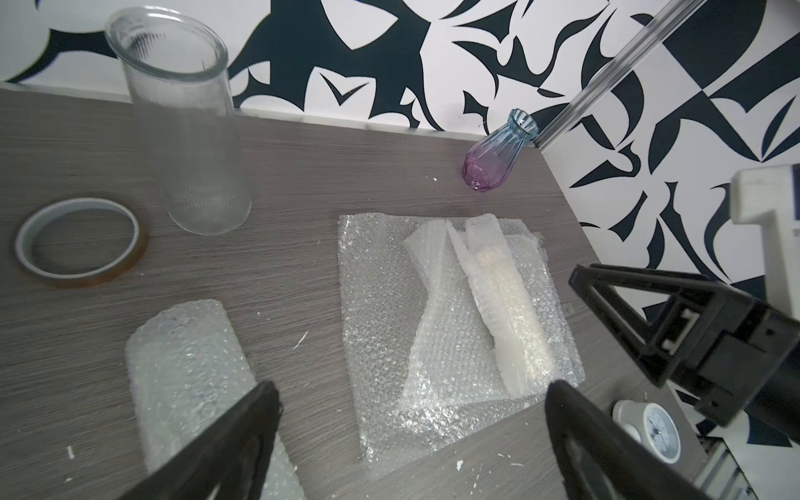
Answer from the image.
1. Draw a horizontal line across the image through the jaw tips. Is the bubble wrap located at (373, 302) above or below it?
In the image, the bubble wrap located at (373, 302) is above the jaw tips.
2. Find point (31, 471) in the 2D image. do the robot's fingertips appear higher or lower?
In the 2D image, the robot's fingertips appear higher than point (31, 471).
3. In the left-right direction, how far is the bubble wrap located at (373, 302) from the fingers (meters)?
Probably 0.047 m left.
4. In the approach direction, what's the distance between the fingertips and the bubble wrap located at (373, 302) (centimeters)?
24.7 cm forward.
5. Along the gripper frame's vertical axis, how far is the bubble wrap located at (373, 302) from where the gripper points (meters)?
Move 0.158 m down.
